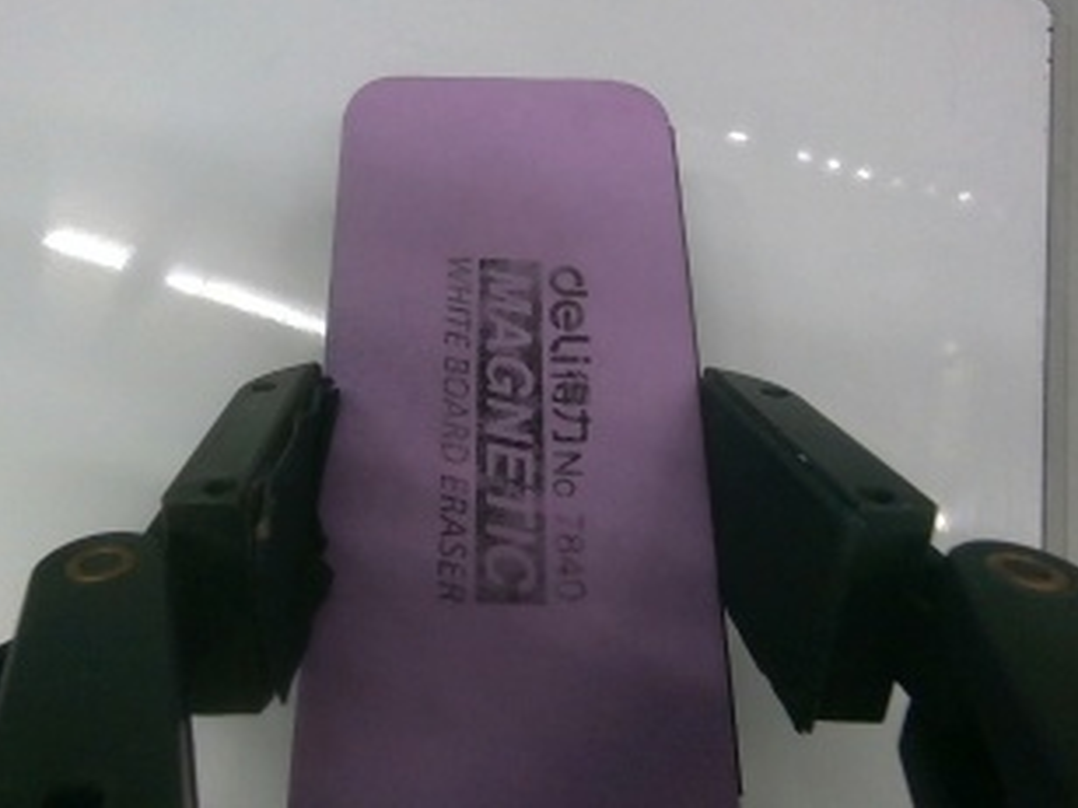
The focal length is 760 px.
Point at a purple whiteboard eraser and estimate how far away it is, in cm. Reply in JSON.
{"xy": [512, 676], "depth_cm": 8.0}
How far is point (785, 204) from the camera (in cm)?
14.5
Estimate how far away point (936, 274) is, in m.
0.14
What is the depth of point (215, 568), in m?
0.07
